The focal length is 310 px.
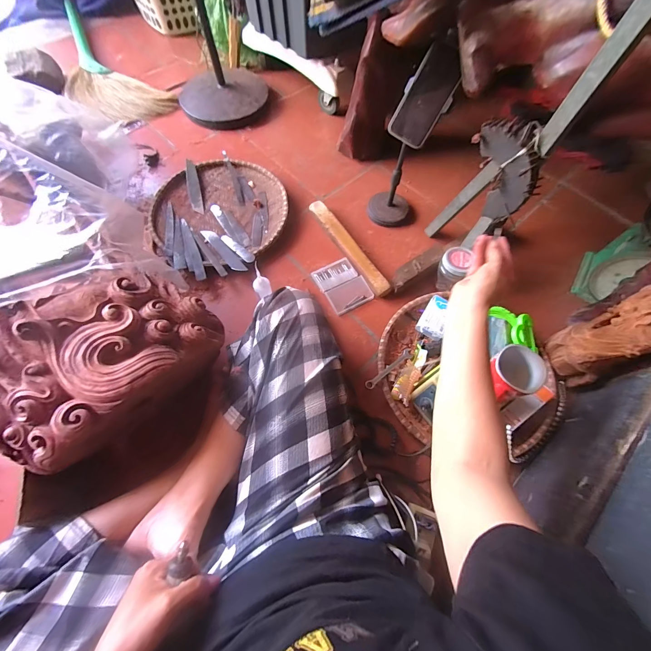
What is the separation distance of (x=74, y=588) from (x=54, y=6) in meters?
1.768

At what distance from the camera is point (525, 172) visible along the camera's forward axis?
1.499ft

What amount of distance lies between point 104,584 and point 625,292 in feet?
2.944

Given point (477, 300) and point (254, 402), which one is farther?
point (254, 402)

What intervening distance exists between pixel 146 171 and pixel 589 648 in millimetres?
1098

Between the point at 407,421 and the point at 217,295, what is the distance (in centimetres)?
48.7

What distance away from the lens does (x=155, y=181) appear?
85.5 centimetres

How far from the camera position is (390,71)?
28.81 inches

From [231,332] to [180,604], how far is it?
0.476m

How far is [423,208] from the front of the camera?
2.685 feet

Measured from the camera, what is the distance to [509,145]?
1.536ft

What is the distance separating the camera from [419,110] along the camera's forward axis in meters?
0.581

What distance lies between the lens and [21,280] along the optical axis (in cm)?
42.8

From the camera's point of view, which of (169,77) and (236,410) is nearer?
(236,410)

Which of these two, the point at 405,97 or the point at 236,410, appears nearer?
the point at 236,410

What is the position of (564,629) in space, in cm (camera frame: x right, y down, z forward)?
(11.0, 14.0, 14.4)

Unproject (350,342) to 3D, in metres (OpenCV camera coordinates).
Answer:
(0.054, 0.036, 0.677)

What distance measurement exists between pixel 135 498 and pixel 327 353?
1.204 feet

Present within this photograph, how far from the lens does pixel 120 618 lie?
0.296 meters

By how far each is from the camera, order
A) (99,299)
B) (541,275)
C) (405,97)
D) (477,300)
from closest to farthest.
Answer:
(477,300)
(99,299)
(405,97)
(541,275)

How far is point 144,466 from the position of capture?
23.65 inches

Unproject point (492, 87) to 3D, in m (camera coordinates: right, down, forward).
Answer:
(0.512, -0.730, 0.965)

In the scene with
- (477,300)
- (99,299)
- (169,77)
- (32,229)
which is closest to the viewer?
(477,300)
